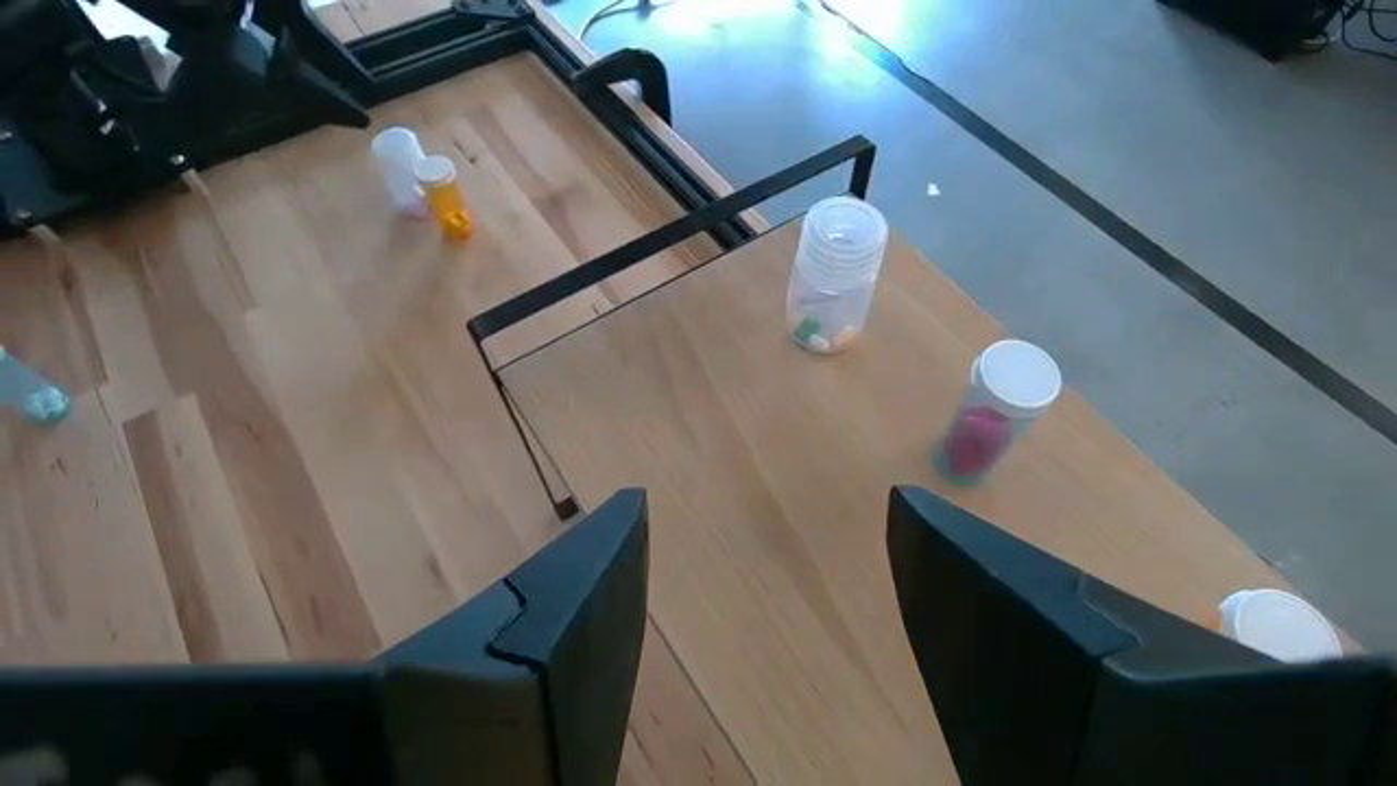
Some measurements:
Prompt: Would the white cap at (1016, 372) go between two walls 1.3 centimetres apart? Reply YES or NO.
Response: NO

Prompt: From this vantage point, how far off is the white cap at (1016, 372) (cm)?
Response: 23.0

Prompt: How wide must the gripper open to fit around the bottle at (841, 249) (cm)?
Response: 3.2

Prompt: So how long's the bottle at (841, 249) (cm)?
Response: 6.7

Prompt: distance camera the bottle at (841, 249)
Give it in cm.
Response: 26.0

